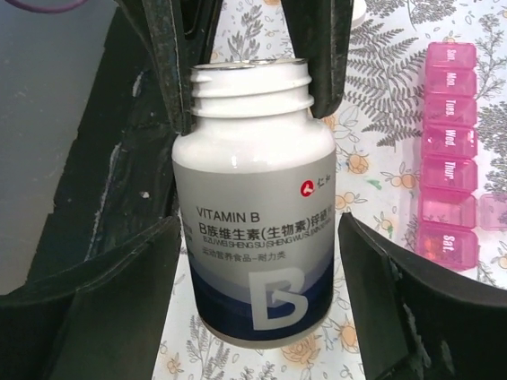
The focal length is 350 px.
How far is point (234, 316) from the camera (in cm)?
10.5
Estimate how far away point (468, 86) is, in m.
0.292
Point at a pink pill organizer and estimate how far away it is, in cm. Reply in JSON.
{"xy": [451, 211], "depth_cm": 25.7}
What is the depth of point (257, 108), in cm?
9.0
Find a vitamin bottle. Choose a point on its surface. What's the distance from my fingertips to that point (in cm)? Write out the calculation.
Where the fingertips would meet: at (259, 225), depth ≈ 14.9 cm
Vitamin bottle: at (254, 164), depth ≈ 8.9 cm
Ahead = object depth - fingertip depth = 8.9 - 14.9 = -6.0 cm
Right of the fingertips ≈ -0.1 cm
Down from the fingertips ≈ -2.3 cm
Distance = √(ahead² + right² + down²) = √((-6.0)² + (-0.1)² + (-2.3)²) = 6.4 cm
